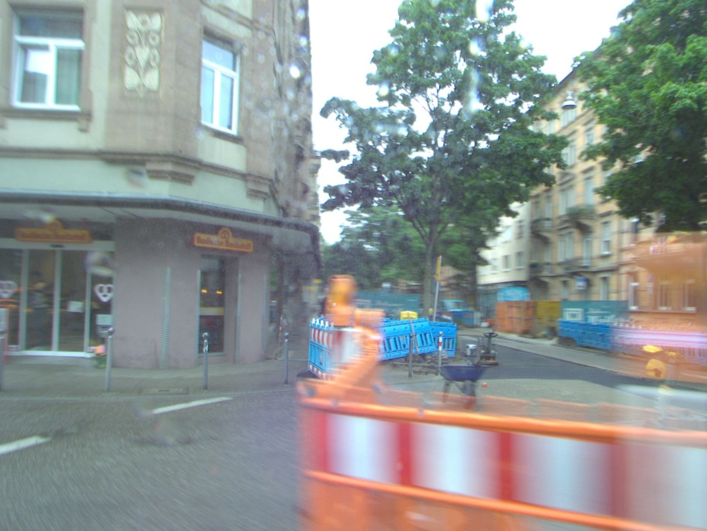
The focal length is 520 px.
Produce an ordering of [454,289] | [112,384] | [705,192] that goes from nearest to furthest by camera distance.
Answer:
[112,384], [705,192], [454,289]

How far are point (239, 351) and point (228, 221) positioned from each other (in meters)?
2.92

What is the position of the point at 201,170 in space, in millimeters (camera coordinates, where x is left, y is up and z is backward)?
(3319, 1978, -11307)

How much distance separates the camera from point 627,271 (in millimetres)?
31574

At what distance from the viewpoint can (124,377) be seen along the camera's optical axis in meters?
9.22

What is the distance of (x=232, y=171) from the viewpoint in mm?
11777

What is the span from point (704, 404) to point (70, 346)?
1384 centimetres

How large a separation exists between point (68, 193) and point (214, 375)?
15.4 ft

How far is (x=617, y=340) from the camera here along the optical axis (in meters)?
20.1

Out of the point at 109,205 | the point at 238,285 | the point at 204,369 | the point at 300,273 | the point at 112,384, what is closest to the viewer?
the point at 112,384

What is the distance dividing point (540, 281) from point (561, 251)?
378cm

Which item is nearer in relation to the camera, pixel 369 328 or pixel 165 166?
pixel 369 328

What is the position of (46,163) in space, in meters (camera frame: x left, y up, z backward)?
(6.31, 2.00, -10.62)

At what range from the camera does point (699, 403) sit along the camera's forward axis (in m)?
9.07

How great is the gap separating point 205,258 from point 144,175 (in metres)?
2.11

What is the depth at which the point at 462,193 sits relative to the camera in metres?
17.9

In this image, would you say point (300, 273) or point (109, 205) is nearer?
point (109, 205)

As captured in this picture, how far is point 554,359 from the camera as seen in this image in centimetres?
1723

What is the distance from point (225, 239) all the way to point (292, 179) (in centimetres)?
990

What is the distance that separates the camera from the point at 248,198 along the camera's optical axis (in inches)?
483

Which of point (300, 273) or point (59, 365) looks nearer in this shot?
point (59, 365)

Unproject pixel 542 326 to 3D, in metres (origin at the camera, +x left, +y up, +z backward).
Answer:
(-10.62, -3.29, -29.01)

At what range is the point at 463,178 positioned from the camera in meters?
19.9
